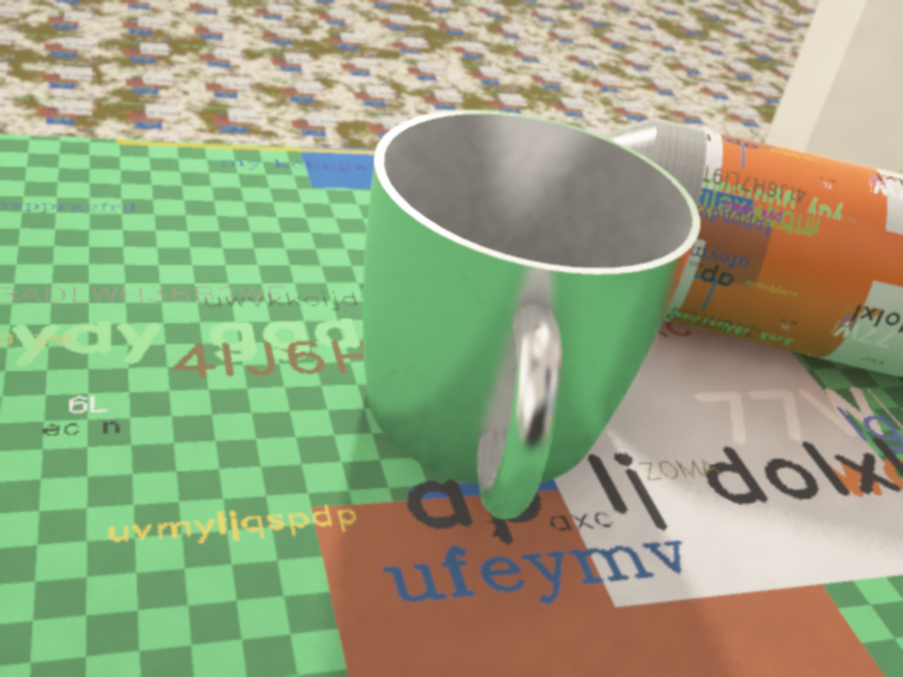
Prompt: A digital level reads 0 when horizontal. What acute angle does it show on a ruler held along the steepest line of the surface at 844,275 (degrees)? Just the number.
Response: 70

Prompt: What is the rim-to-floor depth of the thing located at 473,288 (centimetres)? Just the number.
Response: 7

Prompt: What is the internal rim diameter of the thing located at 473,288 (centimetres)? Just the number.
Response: 8

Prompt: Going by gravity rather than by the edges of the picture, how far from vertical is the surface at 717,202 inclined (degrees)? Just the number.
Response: 44

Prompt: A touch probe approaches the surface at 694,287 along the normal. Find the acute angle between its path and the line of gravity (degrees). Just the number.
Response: 83

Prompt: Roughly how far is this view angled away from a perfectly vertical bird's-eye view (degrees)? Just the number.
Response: 55

